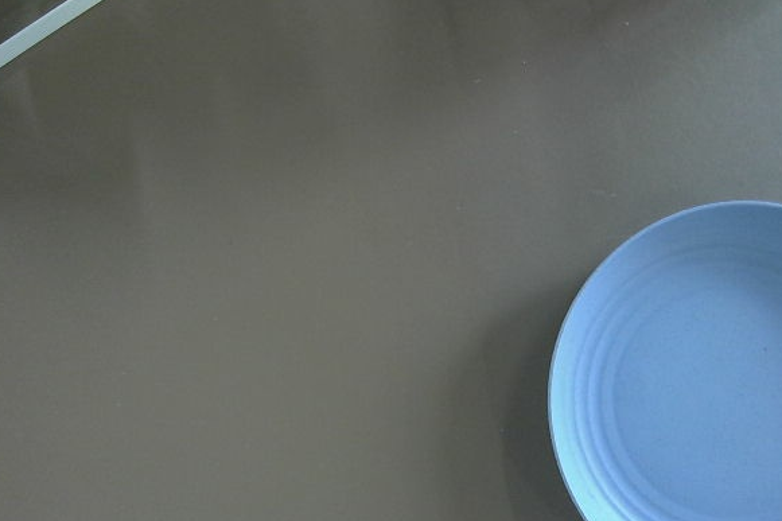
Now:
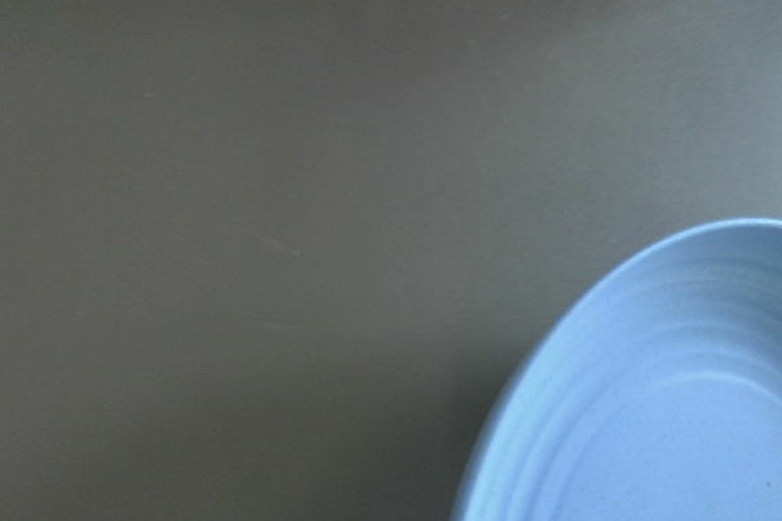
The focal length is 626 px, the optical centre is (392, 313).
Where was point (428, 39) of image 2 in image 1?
[642, 66]
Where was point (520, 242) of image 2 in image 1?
[721, 167]
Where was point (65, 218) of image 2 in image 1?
[481, 209]
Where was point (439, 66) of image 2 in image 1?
[652, 80]
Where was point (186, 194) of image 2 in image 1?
[535, 183]
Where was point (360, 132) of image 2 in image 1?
[617, 128]
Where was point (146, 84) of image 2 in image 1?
[502, 131]
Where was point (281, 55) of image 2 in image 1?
[566, 98]
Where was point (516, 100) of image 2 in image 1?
[700, 87]
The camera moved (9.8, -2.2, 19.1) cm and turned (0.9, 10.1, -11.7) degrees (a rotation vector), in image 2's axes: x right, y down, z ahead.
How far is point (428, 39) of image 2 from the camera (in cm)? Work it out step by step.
Match in image 1: (642, 66)
Lens distortion: small
With the camera's turn undone = (642, 66) rotated by (-0.9, -10.1, 11.7) degrees = (561, 132)
Parallax in x = 561 - 428 = 133 px
Pixels from centre = 561 - 392 = 169 px
Depth = (focal length · move right - pixels from centre · move ahead) / parallax = (626 · 9.8 - 169 · 19.1) / 133 = (6134.8 - 3227.9) / 133 = 2906.9 / 133 = 21.9 cm
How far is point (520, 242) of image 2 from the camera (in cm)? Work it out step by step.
Match in image 1: (721, 167)
Lens distortion: small
With the camera's turn undone = (721, 167) rotated by (-0.9, -10.1, 11.7) degrees = (610, 241)
Parallax in x = 610 - 520 = 90 px
Pixels from centre = 610 - 392 = 218 px
Depth = (focal length · move right - pixels from centre · move ahead) / parallax = (626 · 9.8 - 218 · 19.1) / 90 = (6134.8 - 4163.8) / 90 = 1971 / 90 = 21.9 cm
